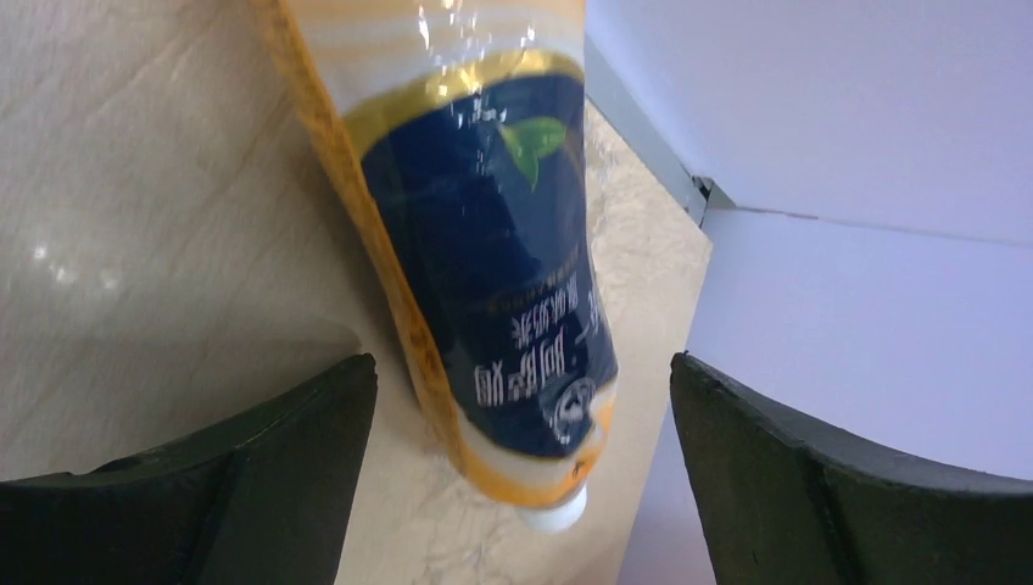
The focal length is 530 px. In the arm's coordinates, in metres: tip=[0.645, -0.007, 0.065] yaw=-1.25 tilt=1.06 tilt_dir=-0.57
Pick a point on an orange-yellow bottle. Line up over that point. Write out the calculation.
Orange-yellow bottle: pixel (487, 244)
Going straight down, the gripper lands at: (519, 393)
Offset right in the image ≈ -0.032 m
Offset up in the image ≈ 0.046 m
Image right, in the arm's axes = (cos(yaw), sin(yaw)) = (cos(-1.25), sin(-1.25)) = (0.315, -0.949)
Image up, in the arm's axes = (-sin(yaw), cos(yaw)) = (0.949, 0.315)
Move = offset right * image right + offset up * image up = -0.032 * (0.315, -0.949) + 0.046 * (0.949, 0.315) = (0.034, 0.045) m
Target = tip + move = (0.645, -0.007) + (0.034, 0.045) = (0.679, 0.038) m
Length of the move = sqrt(0.034^2 + 0.045^2) = 0.056 m
Already lined up (within 0.02 m)? 0.056 >= 0.02, so no
